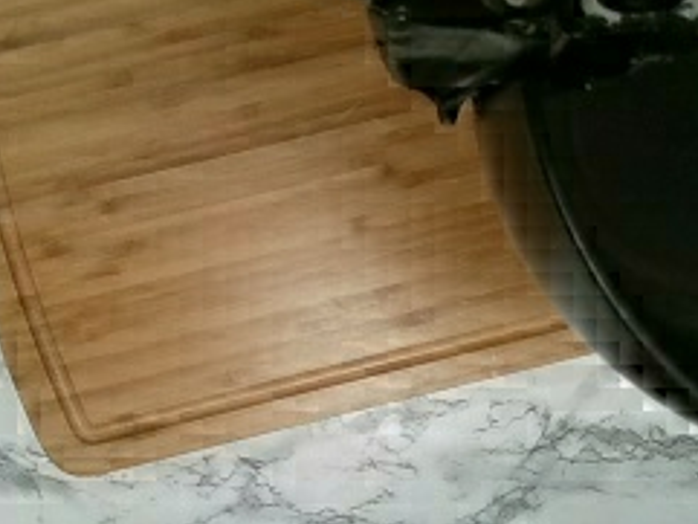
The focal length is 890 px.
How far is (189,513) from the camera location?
0.44 meters

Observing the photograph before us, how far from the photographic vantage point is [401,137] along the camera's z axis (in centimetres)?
43.2

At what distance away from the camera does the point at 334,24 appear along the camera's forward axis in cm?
43.1

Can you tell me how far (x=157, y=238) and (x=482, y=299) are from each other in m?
0.16

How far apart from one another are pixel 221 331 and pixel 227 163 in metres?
0.08

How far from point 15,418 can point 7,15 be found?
196 mm

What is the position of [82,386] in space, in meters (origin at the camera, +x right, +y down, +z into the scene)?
(-0.127, 0.059, 0.423)

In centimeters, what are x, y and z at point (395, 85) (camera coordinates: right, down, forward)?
(2.2, -8.5, 43.3)

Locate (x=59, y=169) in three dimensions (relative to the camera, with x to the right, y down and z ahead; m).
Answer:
(-0.139, -0.044, 0.424)

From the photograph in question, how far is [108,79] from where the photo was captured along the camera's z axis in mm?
426

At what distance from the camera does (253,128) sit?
0.43 metres

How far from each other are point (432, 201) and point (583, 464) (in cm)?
15.2

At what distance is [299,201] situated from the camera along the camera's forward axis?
429 millimetres

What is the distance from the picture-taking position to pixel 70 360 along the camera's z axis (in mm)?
423

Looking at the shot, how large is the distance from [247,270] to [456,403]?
0.407ft

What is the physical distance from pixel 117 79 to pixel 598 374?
276 millimetres

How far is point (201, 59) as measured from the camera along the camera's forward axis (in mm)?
429

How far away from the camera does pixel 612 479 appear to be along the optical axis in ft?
1.48
